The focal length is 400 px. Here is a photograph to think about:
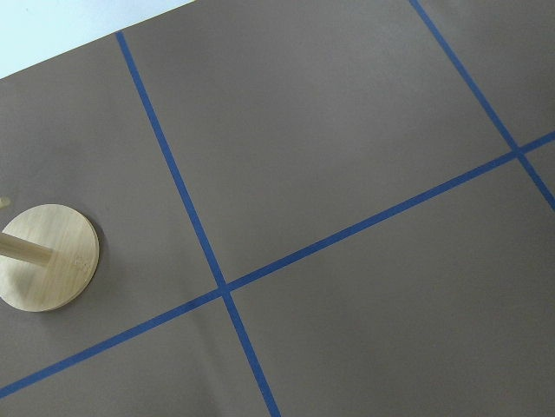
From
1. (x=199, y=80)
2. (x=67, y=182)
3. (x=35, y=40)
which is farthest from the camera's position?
(x=35, y=40)

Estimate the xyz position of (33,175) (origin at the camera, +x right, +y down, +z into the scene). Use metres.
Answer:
(-0.311, -0.046, 0.513)

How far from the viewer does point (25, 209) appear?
1.641ft

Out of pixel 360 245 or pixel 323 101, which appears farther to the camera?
pixel 323 101

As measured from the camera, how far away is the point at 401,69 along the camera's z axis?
0.540 metres

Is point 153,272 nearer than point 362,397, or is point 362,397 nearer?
point 362,397

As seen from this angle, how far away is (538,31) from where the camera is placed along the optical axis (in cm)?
55.1

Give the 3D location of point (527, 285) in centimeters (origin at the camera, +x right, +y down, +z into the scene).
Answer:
(28.4, 8.5, 45.7)

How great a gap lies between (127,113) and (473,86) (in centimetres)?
45.7

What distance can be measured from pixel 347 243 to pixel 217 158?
0.635 ft

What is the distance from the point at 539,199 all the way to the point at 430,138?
14.7 centimetres

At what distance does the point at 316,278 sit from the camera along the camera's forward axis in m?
0.467

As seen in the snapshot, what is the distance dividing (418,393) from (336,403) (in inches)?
3.45

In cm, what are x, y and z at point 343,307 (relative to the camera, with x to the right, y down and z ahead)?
(7.5, 10.9, 45.7)

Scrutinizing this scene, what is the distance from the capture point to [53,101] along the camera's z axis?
542 mm

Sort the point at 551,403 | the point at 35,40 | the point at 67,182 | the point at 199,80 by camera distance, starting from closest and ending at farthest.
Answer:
the point at 551,403, the point at 67,182, the point at 199,80, the point at 35,40

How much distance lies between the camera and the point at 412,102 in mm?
526

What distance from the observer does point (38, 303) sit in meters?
0.456

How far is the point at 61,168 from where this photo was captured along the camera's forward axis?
51.4 cm

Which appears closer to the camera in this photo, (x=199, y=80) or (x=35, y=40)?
(x=199, y=80)

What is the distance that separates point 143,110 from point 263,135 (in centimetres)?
16.4

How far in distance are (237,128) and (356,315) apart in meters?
0.274

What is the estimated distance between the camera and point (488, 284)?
459 millimetres
